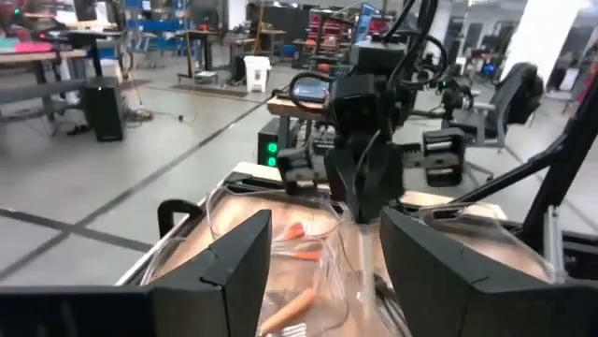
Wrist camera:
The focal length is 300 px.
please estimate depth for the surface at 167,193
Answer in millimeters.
2368 millimeters
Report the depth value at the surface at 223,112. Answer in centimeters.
432.4 centimeters
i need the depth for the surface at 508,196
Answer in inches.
105.8 inches
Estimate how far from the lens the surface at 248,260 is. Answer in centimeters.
7.3 centimeters
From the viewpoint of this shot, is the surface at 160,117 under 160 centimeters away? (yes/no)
no
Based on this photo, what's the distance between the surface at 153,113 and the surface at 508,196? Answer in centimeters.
418.2 centimeters
